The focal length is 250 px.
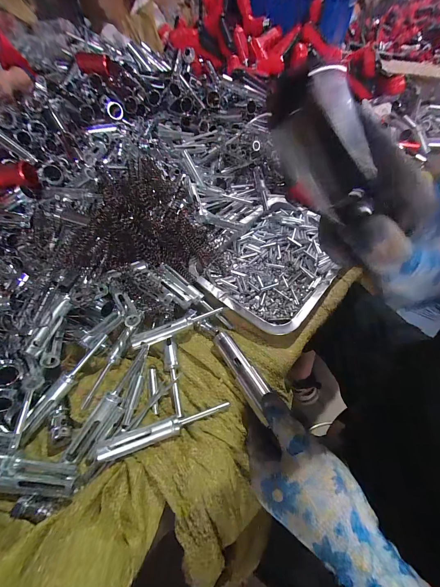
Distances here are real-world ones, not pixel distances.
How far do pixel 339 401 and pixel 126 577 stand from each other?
2.395 feet

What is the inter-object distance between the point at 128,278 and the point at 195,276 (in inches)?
3.50

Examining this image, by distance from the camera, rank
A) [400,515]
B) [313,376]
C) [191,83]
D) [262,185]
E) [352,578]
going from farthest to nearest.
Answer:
[313,376], [191,83], [262,185], [400,515], [352,578]

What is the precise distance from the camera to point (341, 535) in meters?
0.162

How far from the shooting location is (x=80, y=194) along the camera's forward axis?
36.7cm

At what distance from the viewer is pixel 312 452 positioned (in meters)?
0.189

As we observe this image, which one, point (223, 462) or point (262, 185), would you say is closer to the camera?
point (223, 462)

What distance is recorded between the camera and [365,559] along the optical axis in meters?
0.154

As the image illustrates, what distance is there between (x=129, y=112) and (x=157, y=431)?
0.599 metres

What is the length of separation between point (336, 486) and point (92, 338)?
0.883 ft

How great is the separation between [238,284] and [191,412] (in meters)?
0.180

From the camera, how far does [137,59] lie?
1.863ft

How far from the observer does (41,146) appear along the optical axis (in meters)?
0.400

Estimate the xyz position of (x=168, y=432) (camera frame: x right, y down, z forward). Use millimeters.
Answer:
(-51, 137, 244)

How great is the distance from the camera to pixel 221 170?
504mm

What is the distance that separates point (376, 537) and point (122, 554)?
177mm

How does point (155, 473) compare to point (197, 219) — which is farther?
point (197, 219)

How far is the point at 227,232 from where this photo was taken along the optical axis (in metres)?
0.409

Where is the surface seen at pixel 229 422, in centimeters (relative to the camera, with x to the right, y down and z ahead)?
(1.0, 13.7, 26.5)

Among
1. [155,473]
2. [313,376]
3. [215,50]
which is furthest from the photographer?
[313,376]

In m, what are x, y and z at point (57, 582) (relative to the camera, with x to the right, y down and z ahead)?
(-0.102, 0.182, 0.156)

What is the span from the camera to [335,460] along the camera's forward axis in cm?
18.6

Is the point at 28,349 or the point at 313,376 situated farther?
the point at 313,376
